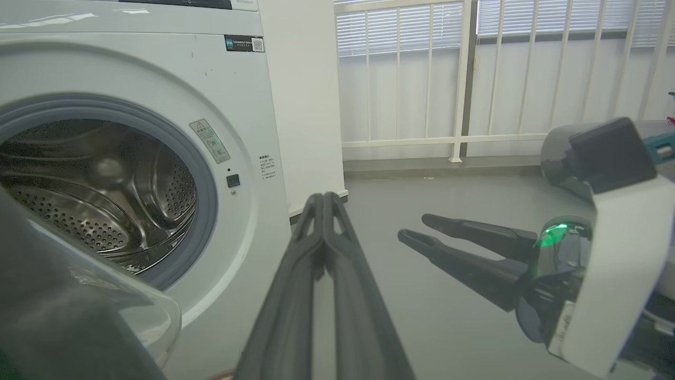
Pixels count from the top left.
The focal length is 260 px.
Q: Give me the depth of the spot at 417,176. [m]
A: 1.82 metres
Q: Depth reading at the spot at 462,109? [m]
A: 1.74 metres
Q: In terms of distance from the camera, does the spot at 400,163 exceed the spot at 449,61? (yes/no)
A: yes
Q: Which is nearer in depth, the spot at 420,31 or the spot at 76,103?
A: the spot at 76,103
